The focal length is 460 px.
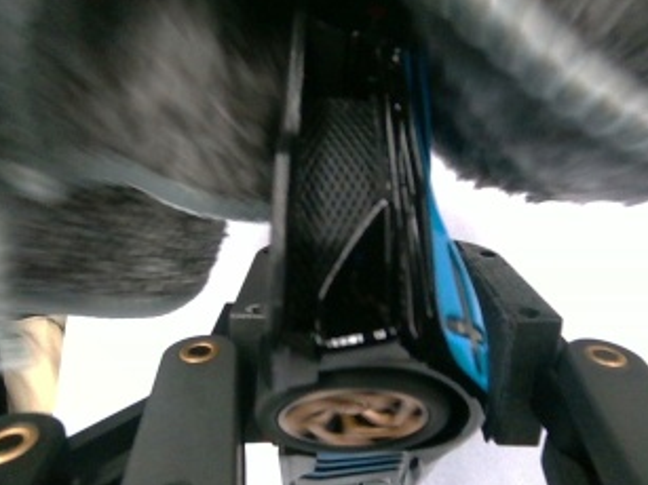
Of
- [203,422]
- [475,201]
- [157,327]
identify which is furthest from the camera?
[475,201]

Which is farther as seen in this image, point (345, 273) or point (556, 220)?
point (556, 220)

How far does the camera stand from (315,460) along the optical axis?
0.253 ft

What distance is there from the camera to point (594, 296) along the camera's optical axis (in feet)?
0.643

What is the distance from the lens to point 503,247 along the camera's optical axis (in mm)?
214

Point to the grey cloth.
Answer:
(144, 125)

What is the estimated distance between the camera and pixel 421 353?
0.065 m

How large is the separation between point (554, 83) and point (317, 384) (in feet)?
0.191

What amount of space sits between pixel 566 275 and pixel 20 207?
206 millimetres

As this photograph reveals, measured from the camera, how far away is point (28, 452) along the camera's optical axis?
5.2cm

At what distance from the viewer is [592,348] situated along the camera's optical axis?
7.1cm

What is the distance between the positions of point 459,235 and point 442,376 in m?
0.161

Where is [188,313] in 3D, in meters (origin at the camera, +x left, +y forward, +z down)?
(0.060, 0.203, 0.031)

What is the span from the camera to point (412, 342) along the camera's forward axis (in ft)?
0.213

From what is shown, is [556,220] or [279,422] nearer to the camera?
[279,422]

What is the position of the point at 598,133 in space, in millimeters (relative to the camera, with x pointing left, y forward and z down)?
(-45, 74, -18)

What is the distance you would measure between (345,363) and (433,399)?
0.017m

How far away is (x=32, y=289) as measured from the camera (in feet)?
0.247
